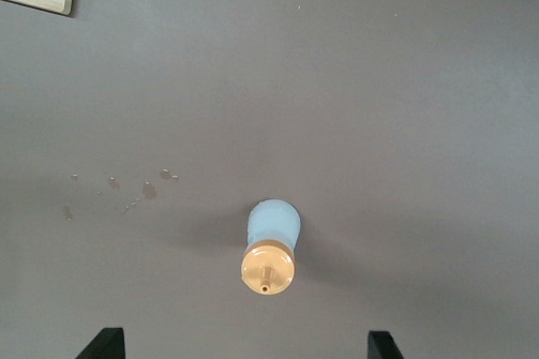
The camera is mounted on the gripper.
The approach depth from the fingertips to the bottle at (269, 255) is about 0.24 meters.
